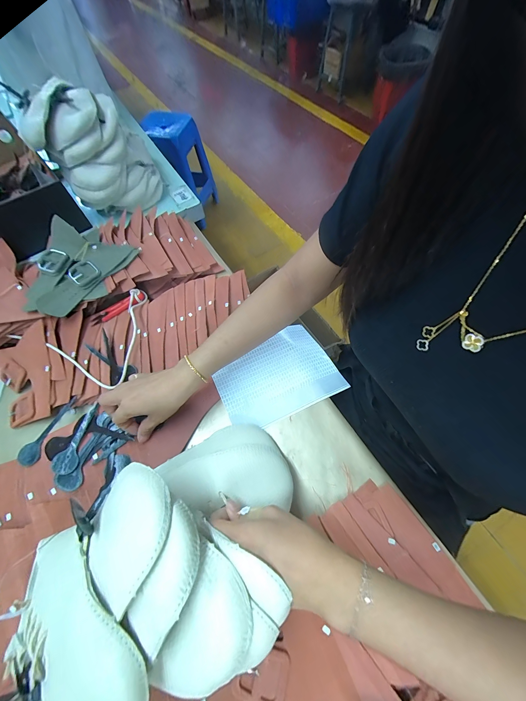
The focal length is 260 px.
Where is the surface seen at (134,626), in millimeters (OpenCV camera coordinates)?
(-92, 199, 189)

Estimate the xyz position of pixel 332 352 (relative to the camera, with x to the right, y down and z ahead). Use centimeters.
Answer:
(19.0, 0.5, 72.1)

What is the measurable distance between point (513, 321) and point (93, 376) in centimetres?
50.8

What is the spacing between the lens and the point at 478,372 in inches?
7.05

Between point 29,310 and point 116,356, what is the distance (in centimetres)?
15.9

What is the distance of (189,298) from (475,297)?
420 millimetres

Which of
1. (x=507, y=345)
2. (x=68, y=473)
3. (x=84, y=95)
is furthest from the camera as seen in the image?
(x=84, y=95)

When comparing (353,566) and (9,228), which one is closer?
(353,566)

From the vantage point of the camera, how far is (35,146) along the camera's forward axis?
0.486 m

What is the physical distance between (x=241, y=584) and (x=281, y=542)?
0.043 meters

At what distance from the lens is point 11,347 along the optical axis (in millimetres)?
448

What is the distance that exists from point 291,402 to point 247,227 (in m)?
1.739

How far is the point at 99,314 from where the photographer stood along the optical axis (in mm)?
477

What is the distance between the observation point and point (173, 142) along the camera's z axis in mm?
1308

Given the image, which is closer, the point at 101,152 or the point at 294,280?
the point at 294,280

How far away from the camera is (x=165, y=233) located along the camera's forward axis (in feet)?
1.740

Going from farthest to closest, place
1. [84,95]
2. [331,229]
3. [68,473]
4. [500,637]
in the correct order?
[84,95] → [68,473] → [331,229] → [500,637]

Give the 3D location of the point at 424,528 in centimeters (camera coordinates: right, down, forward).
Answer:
(20.2, 22.2, 32.7)

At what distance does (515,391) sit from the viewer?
16.3 cm

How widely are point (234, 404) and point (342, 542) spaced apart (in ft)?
0.755

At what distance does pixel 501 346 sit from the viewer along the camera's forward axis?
16.7 centimetres

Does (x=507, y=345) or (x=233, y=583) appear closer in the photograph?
(x=507, y=345)

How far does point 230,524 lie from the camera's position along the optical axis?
24.3 cm
